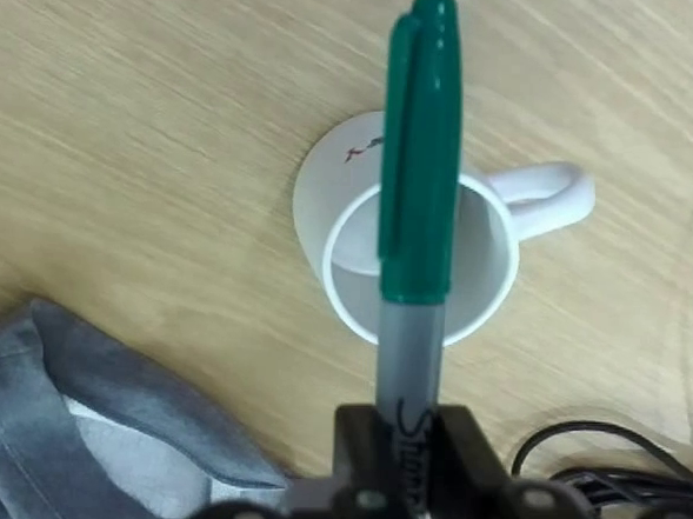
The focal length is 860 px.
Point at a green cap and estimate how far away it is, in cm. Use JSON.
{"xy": [422, 87], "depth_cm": 14.7}
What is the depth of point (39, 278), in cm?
50.0
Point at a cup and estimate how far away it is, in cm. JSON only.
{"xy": [522, 203], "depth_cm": 39.9}
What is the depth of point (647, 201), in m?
0.488
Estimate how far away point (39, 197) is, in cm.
47.8
